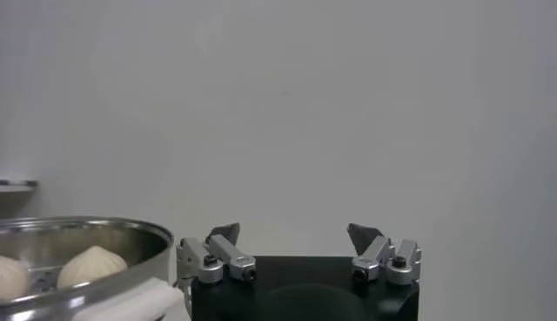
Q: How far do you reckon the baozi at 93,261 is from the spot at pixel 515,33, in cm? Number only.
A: 67.1
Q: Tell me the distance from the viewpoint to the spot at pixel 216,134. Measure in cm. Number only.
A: 62.6
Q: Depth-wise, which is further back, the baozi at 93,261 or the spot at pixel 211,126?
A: spot at pixel 211,126
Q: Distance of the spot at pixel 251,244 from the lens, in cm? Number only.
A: 58.3
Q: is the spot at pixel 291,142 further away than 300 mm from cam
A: yes
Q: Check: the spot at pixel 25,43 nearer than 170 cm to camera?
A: yes
